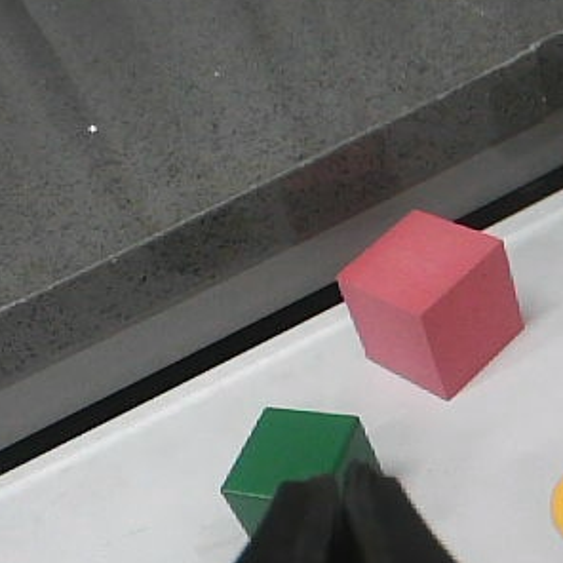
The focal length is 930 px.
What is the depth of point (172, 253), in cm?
47.6
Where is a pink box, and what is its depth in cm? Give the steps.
Pixel: (430, 291)
Edge pixels: (377, 241), (493, 357)
Size in the image = √((493 − 377)² + (357 − 241)²) = 164 px
Actual size ≈ 8.1 cm
Depth = focal length × actual size / size in the image = 930 × 8.1 / 164 = 45.9 cm
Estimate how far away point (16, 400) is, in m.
0.510
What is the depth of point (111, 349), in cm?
51.2
